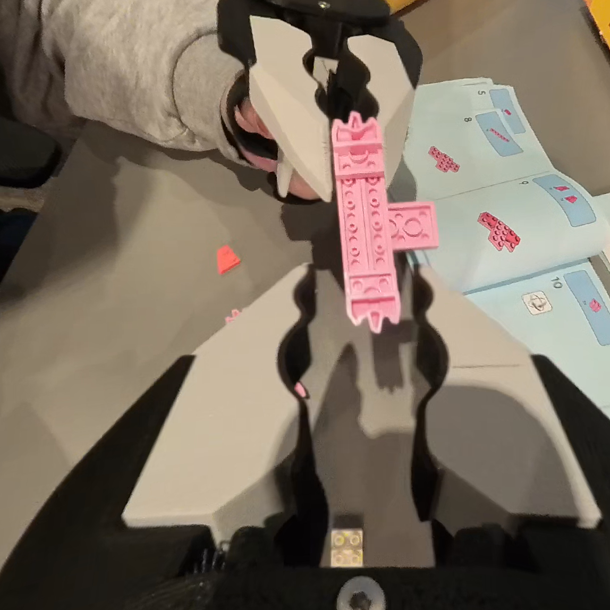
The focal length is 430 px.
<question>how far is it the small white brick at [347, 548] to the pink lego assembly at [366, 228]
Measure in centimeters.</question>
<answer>The distance is about 17 cm.</answer>
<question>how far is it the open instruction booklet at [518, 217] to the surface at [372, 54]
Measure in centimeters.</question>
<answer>The distance is about 14 cm.</answer>
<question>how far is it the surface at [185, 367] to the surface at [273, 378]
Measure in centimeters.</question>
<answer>The distance is about 2 cm.</answer>
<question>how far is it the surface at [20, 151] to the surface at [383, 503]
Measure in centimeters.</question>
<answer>The distance is about 49 cm.</answer>
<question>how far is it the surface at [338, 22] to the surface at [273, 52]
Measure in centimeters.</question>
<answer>The distance is about 5 cm.</answer>
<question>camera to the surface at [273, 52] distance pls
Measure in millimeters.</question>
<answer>Estimated at 173 mm.</answer>
